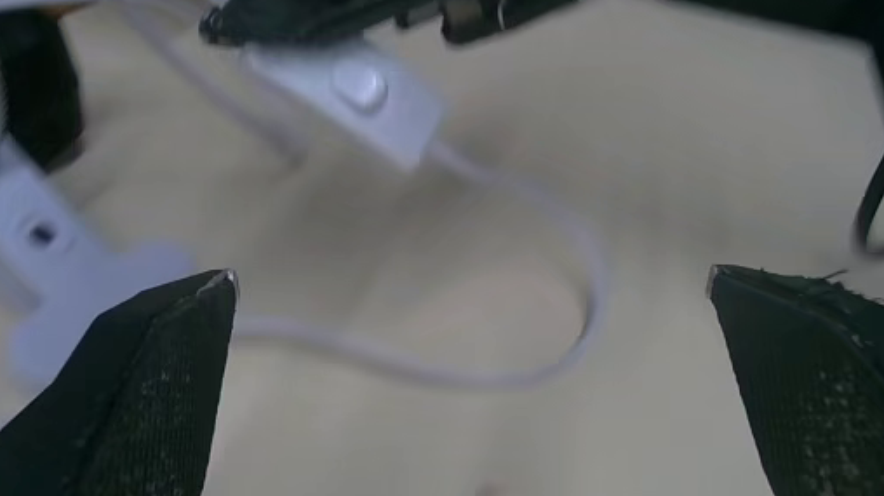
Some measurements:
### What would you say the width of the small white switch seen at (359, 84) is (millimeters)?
17 millimetres

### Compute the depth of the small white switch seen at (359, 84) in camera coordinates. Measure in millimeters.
190 millimetres

